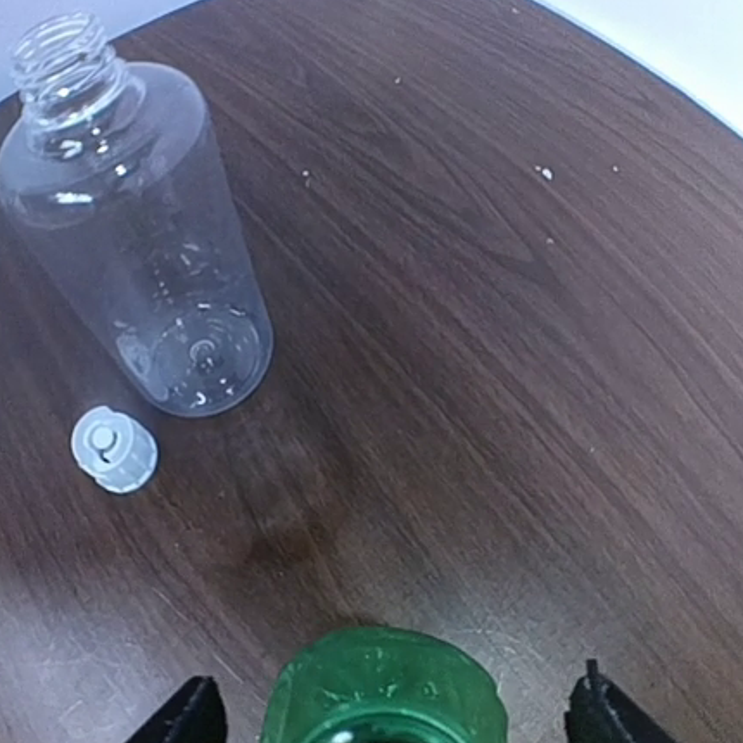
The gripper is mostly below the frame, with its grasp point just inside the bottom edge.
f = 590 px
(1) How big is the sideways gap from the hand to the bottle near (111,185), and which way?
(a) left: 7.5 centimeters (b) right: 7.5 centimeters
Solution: (a) left: 7.5 centimeters
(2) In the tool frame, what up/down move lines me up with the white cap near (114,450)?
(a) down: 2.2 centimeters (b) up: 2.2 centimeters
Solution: (a) down: 2.2 centimeters
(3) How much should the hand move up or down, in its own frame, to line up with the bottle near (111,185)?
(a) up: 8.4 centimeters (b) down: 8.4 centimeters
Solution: (a) up: 8.4 centimeters
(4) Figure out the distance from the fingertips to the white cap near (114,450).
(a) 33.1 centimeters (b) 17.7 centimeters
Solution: (b) 17.7 centimeters
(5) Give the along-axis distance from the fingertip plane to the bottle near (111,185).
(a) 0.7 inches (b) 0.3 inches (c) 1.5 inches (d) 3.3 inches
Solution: (d) 3.3 inches
